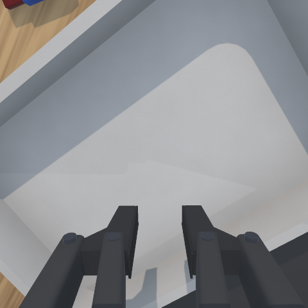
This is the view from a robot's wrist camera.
If I'm looking through this camera, how far away is the tray at <163, 135>? In centimeters, please. Answer: About 16.2cm.
please estimate depth for pixel <159, 139>
In centimeters, please. Answer: About 16.3cm.
What's the depth of pixel <88, 97> in this frame? In centimeters, please. Answer: About 15.8cm.
